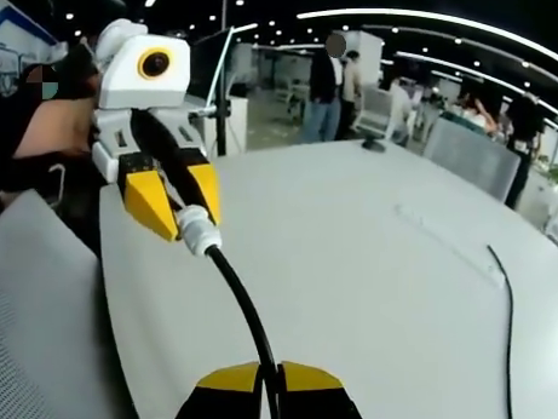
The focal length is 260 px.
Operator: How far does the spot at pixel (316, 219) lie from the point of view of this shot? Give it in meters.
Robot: About 0.48 metres
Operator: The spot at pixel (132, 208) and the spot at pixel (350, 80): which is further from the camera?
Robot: The spot at pixel (350, 80)
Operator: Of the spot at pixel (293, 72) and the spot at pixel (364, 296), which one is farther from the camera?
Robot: The spot at pixel (293, 72)
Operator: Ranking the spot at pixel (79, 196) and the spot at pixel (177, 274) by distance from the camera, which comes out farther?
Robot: The spot at pixel (79, 196)
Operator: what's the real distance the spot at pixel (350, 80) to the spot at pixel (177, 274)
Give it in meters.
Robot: About 3.57 metres
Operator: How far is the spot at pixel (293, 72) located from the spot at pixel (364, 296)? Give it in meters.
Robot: About 5.52 metres
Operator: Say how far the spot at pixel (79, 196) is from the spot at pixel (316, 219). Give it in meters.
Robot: About 1.26 metres
